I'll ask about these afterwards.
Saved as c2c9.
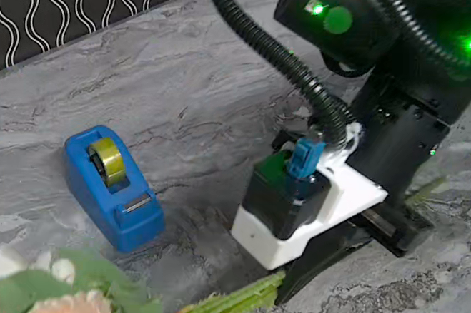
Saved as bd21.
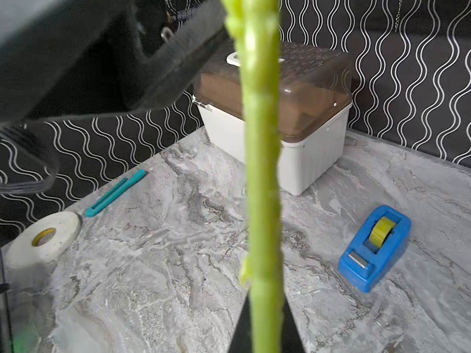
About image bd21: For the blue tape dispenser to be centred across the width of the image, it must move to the left.
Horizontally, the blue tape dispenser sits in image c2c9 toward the left.
